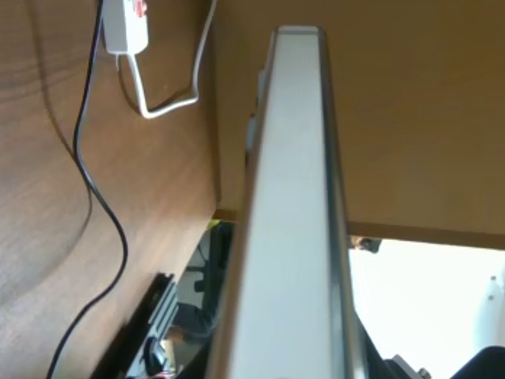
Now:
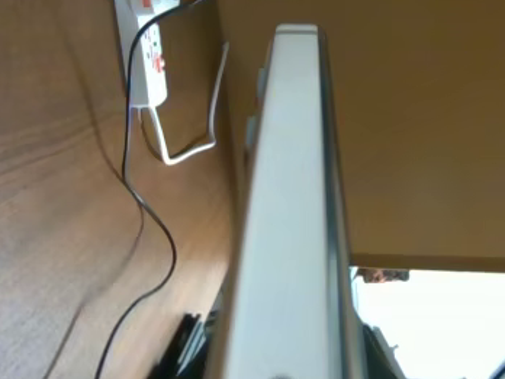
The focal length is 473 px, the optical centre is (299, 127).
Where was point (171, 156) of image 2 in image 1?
[150, 109]
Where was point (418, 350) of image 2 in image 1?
[387, 314]
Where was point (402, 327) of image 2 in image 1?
[373, 291]
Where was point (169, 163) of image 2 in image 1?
[147, 116]
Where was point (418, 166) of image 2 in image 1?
[407, 136]
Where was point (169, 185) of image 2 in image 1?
[145, 139]
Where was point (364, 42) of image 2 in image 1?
[362, 3]
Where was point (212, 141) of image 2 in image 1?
[195, 97]
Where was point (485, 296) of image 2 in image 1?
[456, 267]
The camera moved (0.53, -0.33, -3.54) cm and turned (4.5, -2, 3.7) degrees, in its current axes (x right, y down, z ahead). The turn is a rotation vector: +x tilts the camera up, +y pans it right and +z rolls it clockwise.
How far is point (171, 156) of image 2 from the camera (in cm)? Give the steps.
In image 1: (150, 109)
Lens distortion: small
Without the rotation = (150, 109) rotated by (-4.5, 2, -3.7) degrees = (168, 155)
Parallax in x = 168 - 171 = -3 px, too small to triangulate
Depth by eye ≈ 65.6 cm
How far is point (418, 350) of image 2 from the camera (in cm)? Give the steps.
In image 1: (387, 314)
Lens distortion: small
Without the rotation = (387, 314) rotated by (-4.5, 2, -3.7) degrees = (421, 353)
Parallax in x = 421 - 418 = 3 px, too small to triangulate
Depth by eye ≈ 277.6 cm
